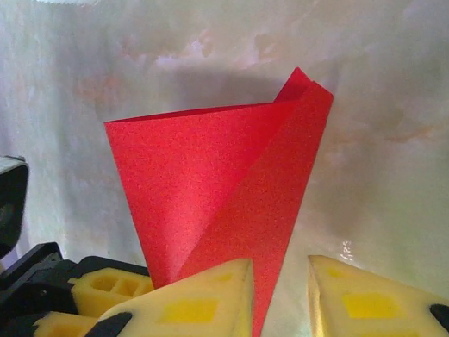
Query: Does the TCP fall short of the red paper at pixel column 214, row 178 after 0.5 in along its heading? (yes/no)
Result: yes
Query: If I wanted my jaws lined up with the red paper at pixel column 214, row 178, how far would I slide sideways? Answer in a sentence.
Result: Taken left-right from the claw, the red paper at pixel column 214, row 178 is located 0.8 in left.
